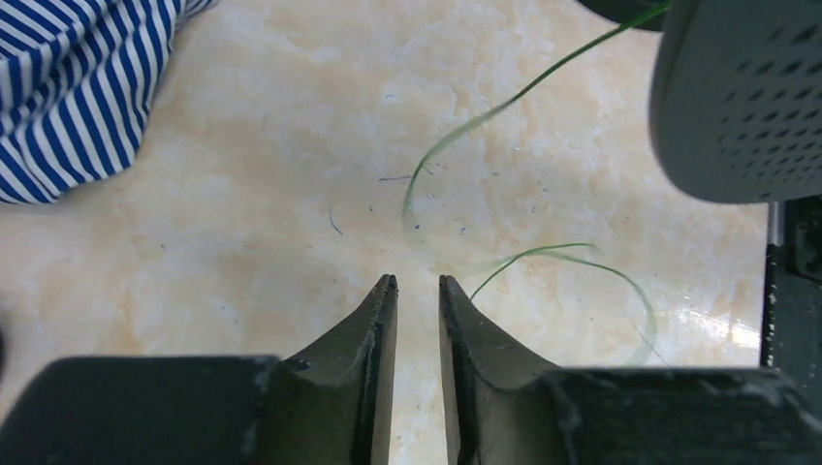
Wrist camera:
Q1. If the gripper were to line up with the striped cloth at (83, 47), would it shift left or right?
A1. left

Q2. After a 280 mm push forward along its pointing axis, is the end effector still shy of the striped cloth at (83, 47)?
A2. nope

